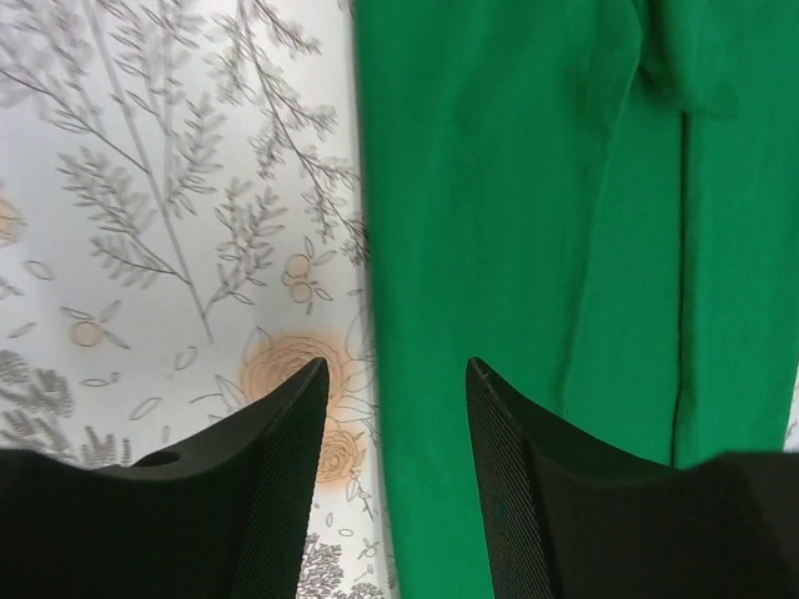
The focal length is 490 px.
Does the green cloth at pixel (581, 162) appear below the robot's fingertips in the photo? no
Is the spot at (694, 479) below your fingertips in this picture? yes
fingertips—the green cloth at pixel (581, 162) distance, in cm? around 12.5 centimeters
